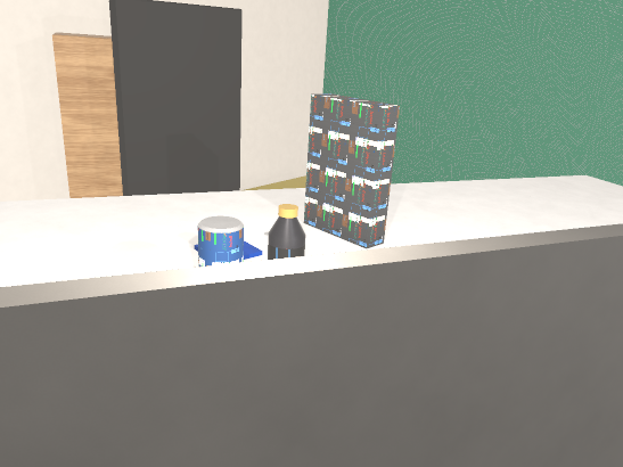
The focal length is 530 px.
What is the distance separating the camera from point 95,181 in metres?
2.46

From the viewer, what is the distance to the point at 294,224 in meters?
0.80

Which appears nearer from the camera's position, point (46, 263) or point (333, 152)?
point (46, 263)

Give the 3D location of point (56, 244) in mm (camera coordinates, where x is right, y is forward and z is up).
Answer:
(-464, 983, -20)

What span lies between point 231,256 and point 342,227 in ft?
1.21

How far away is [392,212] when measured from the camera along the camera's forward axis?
130.0cm

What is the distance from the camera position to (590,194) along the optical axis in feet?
5.29

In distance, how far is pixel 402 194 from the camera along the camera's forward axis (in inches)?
57.79

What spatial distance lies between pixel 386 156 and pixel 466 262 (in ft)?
2.38

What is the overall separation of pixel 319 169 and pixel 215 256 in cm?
41.2

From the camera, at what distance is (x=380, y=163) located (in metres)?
1.01

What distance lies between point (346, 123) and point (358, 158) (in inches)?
2.84

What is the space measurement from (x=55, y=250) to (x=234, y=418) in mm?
796

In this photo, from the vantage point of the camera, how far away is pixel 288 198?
1.35 metres

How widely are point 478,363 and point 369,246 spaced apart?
71.7 cm

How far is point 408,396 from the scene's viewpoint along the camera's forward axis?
32.8cm

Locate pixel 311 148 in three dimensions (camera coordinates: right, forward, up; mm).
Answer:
(0, 1115, 178)

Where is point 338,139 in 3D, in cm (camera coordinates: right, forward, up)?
(5.5, 105.3, 18.6)

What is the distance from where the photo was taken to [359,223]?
3.462 ft
